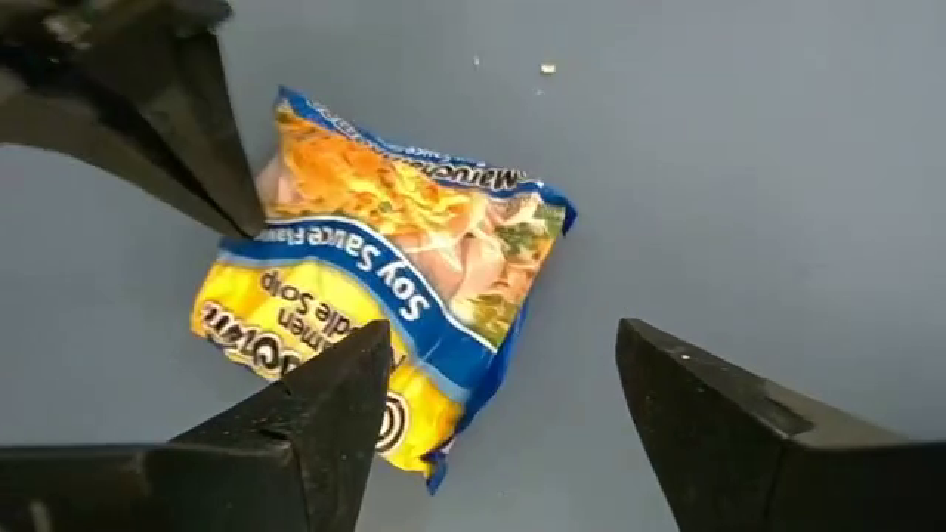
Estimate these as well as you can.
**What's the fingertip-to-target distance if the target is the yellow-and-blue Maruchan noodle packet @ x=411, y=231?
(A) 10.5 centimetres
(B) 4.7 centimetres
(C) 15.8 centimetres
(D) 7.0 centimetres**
(D)

